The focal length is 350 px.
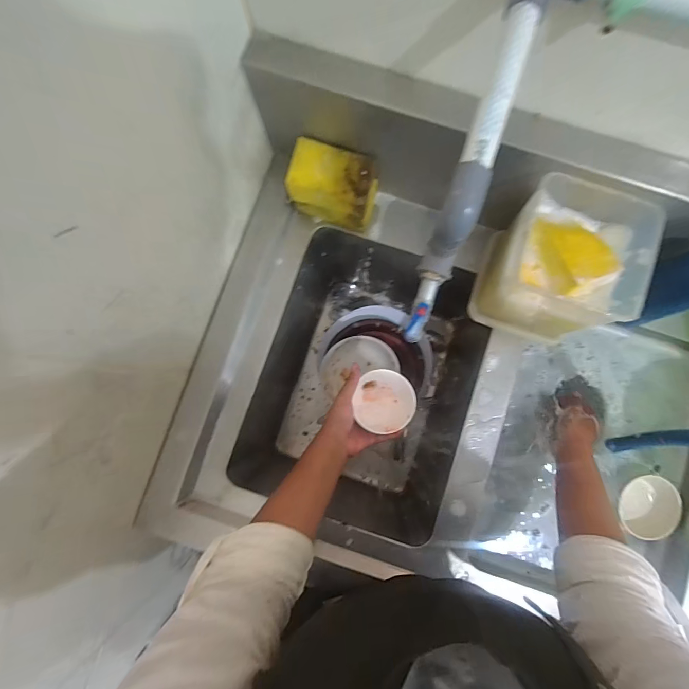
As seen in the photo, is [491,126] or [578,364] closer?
[491,126]

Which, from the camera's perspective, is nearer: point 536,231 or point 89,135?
point 89,135

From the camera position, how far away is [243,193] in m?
0.500

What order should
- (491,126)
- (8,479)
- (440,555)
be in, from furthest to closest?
(440,555) > (8,479) > (491,126)

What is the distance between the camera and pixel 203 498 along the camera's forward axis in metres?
0.504

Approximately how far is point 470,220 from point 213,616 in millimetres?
354

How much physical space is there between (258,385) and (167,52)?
375mm

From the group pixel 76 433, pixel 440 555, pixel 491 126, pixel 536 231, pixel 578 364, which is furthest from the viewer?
pixel 578 364

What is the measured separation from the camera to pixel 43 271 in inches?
10.29

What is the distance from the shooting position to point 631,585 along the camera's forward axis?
12.59 inches

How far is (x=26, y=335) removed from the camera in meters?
0.267

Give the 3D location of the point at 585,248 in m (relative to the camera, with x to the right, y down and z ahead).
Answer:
(0.281, -0.111, 0.394)

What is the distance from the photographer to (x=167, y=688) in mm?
212

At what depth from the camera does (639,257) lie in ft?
1.251

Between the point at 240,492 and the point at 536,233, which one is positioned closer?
the point at 536,233

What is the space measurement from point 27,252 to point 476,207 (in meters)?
0.306

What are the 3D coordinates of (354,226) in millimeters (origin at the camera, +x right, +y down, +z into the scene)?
(18, -176, 534)

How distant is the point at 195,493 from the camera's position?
0.503 meters

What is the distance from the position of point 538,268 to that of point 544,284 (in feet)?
0.068

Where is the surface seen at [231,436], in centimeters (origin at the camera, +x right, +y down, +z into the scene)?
(-16.0, 13.3, 51.4)

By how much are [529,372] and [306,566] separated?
42.4 cm

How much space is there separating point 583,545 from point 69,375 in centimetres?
54.1

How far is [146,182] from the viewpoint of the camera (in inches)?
12.81
